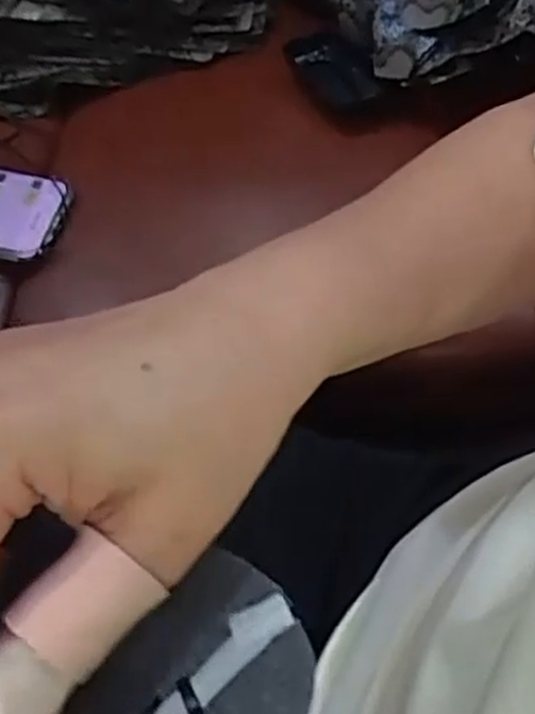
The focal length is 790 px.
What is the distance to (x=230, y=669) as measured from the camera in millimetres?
187

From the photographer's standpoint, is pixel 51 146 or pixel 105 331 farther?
pixel 51 146

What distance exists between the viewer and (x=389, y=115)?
604mm

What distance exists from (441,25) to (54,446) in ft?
1.622

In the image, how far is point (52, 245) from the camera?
625 millimetres

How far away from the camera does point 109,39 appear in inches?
27.40

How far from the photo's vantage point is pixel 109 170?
65.7 centimetres

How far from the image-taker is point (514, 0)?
20.70 inches

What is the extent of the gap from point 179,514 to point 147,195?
19.99 inches

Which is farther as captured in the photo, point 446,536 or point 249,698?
point 446,536

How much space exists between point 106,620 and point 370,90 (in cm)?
51.7

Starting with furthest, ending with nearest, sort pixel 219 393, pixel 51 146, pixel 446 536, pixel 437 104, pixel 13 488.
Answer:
pixel 51 146 → pixel 437 104 → pixel 446 536 → pixel 219 393 → pixel 13 488

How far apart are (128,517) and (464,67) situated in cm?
48.6

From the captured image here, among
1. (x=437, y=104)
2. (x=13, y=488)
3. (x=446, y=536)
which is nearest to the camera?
(x=13, y=488)

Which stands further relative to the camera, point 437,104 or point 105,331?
point 437,104

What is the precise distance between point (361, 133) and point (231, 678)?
0.505m

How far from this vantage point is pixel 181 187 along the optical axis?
653 millimetres

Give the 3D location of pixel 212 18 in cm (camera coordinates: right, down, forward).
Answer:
(-4.9, -30.4, 69.8)

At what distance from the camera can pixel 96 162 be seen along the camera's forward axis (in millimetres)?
658

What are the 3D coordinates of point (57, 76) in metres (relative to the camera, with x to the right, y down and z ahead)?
(-0.188, -0.254, 0.715)

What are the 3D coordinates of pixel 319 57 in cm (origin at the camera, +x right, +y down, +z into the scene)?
(4.5, -26.1, 67.4)

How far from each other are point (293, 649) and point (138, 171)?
0.530 m

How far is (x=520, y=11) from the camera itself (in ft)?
1.718
